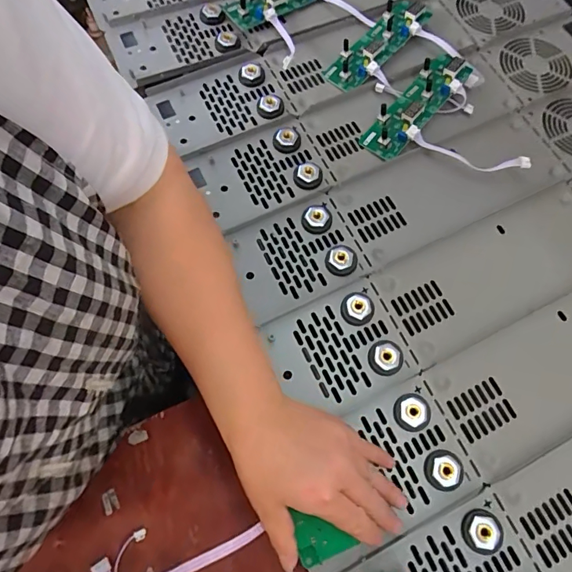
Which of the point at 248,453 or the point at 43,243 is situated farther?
the point at 248,453

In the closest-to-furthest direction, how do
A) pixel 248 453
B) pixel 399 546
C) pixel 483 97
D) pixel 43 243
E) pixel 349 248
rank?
pixel 43 243
pixel 248 453
pixel 399 546
pixel 349 248
pixel 483 97

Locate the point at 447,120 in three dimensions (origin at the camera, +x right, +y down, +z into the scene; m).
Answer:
(0.185, -0.190, 0.496)

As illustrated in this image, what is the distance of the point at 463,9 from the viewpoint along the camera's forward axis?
55.9 cm

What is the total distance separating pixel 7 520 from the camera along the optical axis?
9.32 inches

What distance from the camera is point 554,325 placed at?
0.41 m

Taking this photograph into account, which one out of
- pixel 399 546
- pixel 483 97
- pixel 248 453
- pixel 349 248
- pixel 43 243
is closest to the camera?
pixel 43 243

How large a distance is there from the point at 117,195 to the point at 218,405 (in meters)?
0.16

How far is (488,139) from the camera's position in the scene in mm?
480

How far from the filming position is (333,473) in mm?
312

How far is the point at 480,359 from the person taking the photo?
40.1 cm

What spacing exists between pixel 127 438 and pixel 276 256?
219mm

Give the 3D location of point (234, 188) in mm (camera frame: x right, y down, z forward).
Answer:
(-54, -103, 467)

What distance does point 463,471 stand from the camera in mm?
367

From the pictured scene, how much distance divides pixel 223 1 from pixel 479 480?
593 millimetres

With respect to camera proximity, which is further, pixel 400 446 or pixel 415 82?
pixel 415 82

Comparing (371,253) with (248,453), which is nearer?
(248,453)

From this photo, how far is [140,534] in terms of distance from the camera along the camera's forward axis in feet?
1.29

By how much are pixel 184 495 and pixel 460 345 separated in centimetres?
28.4

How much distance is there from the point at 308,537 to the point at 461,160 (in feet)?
1.25

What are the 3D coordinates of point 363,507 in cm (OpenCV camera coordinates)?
(5.6, 16.0, 32.9)

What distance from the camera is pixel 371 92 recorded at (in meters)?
0.51

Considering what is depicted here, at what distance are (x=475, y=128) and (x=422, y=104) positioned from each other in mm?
69
